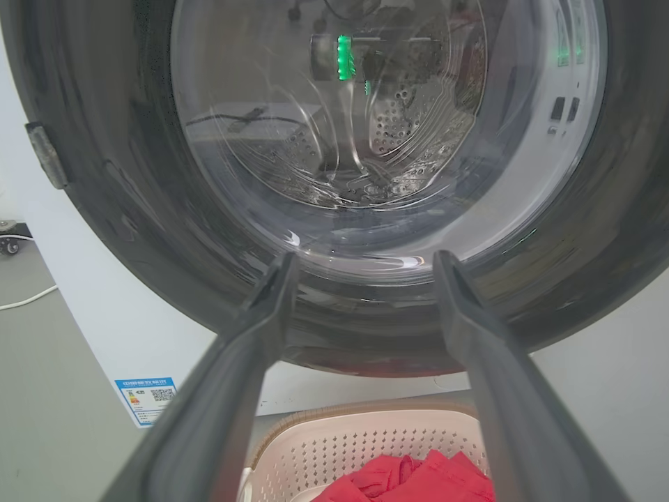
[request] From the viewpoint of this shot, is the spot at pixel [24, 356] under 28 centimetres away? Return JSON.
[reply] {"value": false}
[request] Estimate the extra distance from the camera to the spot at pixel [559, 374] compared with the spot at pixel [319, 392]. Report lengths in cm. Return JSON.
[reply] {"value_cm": 10.7}
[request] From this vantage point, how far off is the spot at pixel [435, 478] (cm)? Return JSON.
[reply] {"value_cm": 38.1}
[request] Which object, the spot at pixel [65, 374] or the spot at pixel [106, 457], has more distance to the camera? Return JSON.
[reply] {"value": "spot at pixel [65, 374]"}
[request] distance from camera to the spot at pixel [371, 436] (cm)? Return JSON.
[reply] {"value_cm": 44.2}
